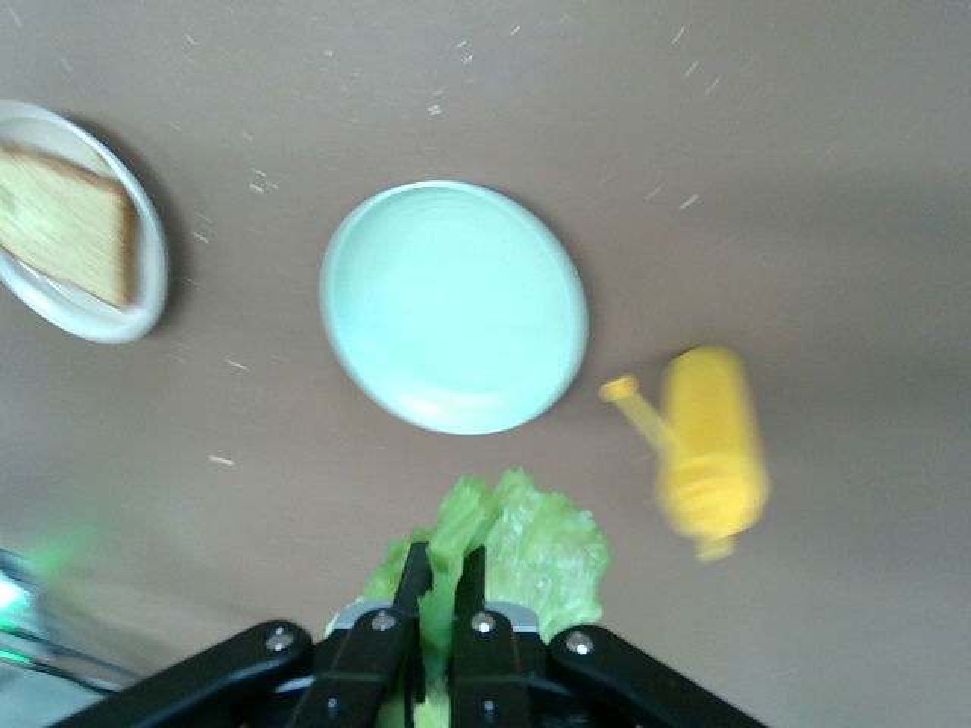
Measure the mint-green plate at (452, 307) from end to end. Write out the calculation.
Physical span ≈ 20.3 cm
Edges: (322, 308), (584, 308)
Span in the image = 584 - 322 = 262 px
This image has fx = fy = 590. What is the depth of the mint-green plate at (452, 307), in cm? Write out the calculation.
Depth = focal length · physical span / span in the image = 590 · 20.3 / 262 = 45.7 cm
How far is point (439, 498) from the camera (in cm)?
55.4
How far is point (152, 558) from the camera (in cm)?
72.9
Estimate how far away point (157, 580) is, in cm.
74.8
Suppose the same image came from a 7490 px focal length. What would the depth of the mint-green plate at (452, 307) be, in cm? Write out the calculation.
Depth = focal length · physical span / span in the image = 7490 · 20.3 / 262 = 580.3 cm
